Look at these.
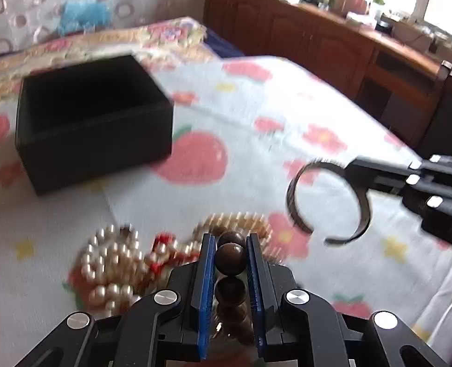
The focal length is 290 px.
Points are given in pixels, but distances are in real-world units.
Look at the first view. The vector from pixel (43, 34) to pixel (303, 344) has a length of 222.0 cm.
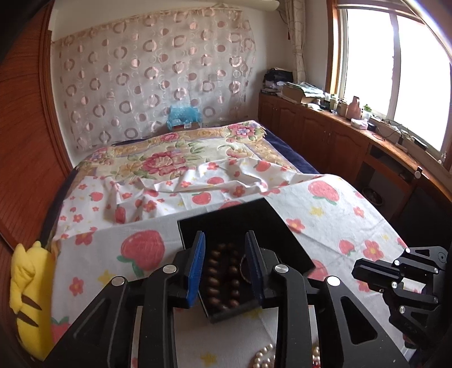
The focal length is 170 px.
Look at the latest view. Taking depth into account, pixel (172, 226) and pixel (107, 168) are 92.0 cm apart.
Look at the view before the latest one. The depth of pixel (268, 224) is 21.8 cm.
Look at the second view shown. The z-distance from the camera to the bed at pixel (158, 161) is 99.1 cm.
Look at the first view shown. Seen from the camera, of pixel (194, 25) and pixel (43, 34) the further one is pixel (43, 34).
